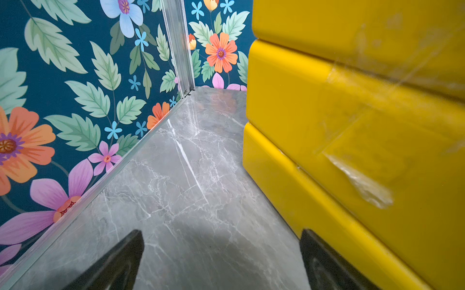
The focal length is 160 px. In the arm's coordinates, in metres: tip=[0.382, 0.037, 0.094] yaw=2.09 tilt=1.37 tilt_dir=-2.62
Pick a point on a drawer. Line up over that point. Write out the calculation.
Drawer: at (373, 136)
Spot straight below the gripper: (227, 282)
Offset right in the image ≈ 0.074 m
Offset up in the image ≈ 0.020 m
Image right, in the arm's axes = (cos(yaw), sin(yaw)) = (cos(2.09), sin(2.09)) = (-0.496, 0.868)
Image up, in the arm's axes = (-sin(yaw), cos(yaw)) = (-0.868, -0.496)
Move = offset right × image right + offset up × image up = 0.074 × (-0.496, 0.868) + 0.020 × (-0.868, -0.496) = (-0.054, 0.054) m
Goal = tip + move = (0.382, 0.037) + (-0.054, 0.054) = (0.328, 0.091) m
Distance to move = √((-0.054)² + 0.054²) = 0.076 m
Lined up already (within 0.02 m)? 0.076 ≥ 0.02, so no
